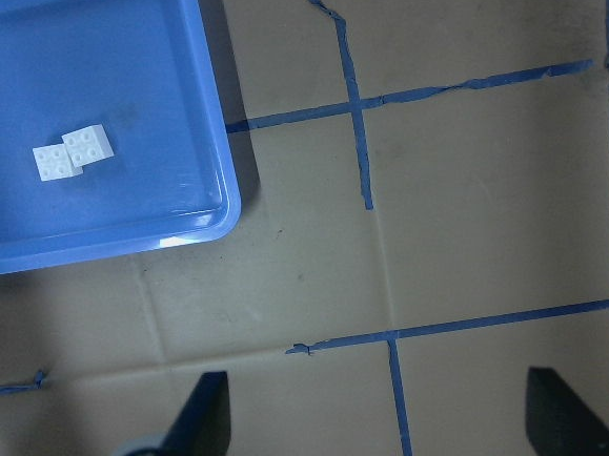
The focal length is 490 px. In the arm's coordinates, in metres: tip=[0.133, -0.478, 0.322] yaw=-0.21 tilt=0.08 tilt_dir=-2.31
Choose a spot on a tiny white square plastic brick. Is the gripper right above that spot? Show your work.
Tiny white square plastic brick: at (87, 145)
Going straight down, the gripper lands at: (365, 209)
Gap right in the picture ≈ -0.261 m
Gap up in the picture ≈ 0.067 m
Picture right, in the arm's axes = (cos(yaw), sin(yaw)) = (cos(-0.21), sin(-0.21)) = (0.978, -0.208)
Picture up, in the arm's axes = (-sin(yaw), cos(yaw)) = (0.208, 0.978)
Move = gap right × picture right + gap up × picture up = -0.261 × (0.978, -0.208) + 0.067 × (0.208, 0.978) = (-0.241, 0.120) m
Target = tip + move = (0.133, -0.478) + (-0.241, 0.120) = (-0.108, -0.358) m
Distance to move = √((-0.241)² + 0.120²) = 0.269 m
Lined up (within 0.02 m)? 0.269 ≥ 0.02, so no
